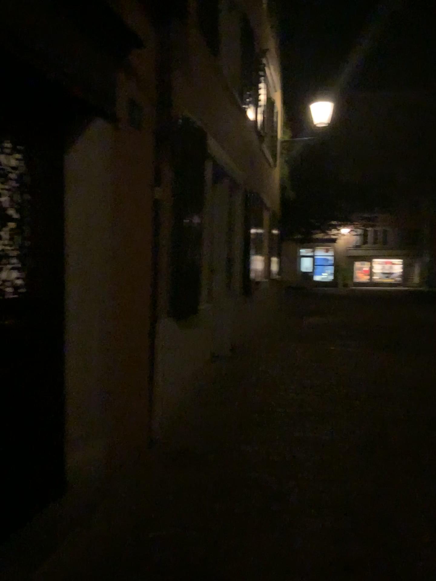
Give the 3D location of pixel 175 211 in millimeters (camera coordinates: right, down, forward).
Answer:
(-302, -523, 3471)

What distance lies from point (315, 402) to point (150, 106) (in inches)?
113

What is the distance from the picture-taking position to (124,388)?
2789mm

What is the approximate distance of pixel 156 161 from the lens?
3182mm

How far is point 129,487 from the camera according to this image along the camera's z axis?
8.90 feet

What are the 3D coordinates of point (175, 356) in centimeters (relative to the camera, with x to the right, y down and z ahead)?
(-32, 55, 372)

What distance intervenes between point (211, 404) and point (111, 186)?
7.66ft

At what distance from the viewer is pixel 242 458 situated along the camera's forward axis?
318cm

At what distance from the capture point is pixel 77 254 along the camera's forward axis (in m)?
2.57

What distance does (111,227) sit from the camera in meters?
2.64

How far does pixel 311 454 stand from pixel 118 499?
4.44 feet

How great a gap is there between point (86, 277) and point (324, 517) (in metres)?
1.77

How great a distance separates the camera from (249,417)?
156 inches

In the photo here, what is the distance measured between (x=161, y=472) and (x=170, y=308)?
1.11 meters

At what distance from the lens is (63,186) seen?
8.17ft

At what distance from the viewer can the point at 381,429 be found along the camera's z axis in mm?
3762

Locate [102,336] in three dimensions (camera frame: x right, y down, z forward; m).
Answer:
(-0.62, 0.28, 2.63)
